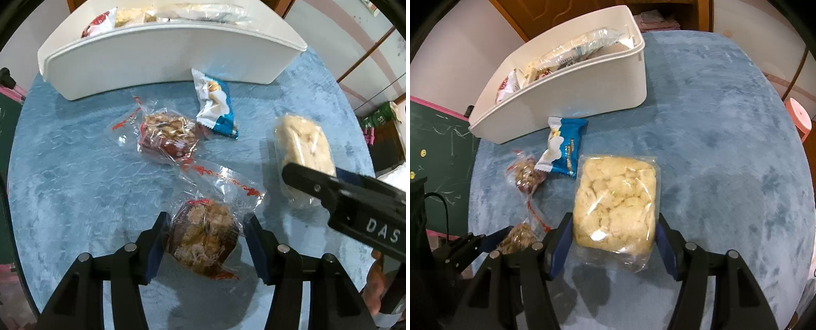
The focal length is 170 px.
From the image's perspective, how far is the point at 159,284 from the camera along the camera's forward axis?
0.378ft

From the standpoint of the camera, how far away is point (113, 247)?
0.389ft

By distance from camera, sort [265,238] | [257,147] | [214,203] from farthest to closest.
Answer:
[257,147], [214,203], [265,238]

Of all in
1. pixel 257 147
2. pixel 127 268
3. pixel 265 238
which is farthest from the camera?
pixel 257 147

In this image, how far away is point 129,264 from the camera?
0.059 meters

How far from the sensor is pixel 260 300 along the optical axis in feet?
0.402

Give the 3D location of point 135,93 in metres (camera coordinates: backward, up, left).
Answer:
(-0.164, 0.081, 0.075)

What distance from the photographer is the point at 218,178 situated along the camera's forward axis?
11.5 cm

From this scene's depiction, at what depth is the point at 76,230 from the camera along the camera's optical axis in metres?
0.115

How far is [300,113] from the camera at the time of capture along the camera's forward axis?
0.197m

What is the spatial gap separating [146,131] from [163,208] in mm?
67

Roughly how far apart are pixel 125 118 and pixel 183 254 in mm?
139

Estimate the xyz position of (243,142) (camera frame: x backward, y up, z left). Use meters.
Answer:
(-0.167, 0.024, -0.041)

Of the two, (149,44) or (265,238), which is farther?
(149,44)

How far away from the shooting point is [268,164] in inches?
6.49

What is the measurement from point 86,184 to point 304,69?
386mm

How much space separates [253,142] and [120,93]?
0.160 m

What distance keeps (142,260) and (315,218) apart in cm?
18.8

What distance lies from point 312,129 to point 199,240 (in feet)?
0.418

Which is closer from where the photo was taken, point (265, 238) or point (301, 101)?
point (265, 238)

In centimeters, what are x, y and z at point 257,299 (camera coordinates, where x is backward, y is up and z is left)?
(-12.3, -13.8, -5.6)

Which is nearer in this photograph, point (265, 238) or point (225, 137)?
point (265, 238)

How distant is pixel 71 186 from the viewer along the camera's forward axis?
12.6 cm
